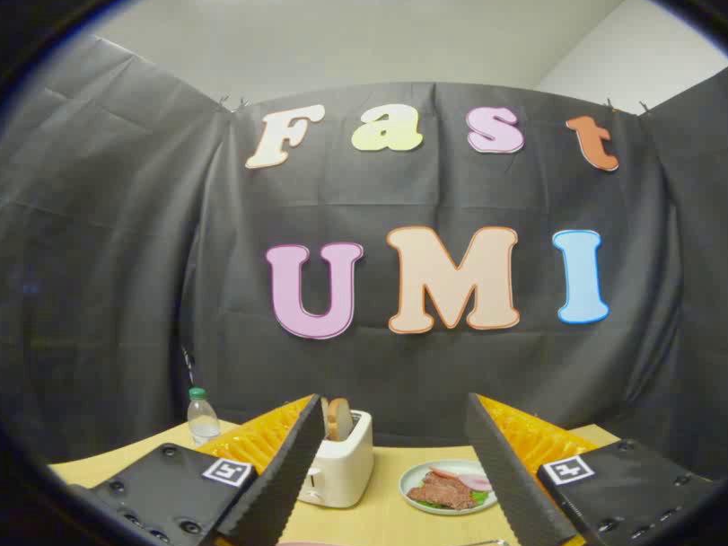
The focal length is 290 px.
What's the difference between how far the spot at pixel (535, 192) is and how far the white toaster located at (341, 466) is from the camera?
around 35.0 cm
What's the difference between how far the spot at pixel (567, 377) is and how far the spot at pixel (258, 457) is from the camera?
around 51.9 cm
What's the difference between how far the spot at pixel (215, 93) is and how far the spot at pixel (172, 375) is from the camera?
around 14.8 cm
The white toaster located at (341, 466) is how far from the spot at pixel (172, 375)?
around 76.2 cm
Report the depth value at the spot at pixel (394, 406).
around 70.8 cm
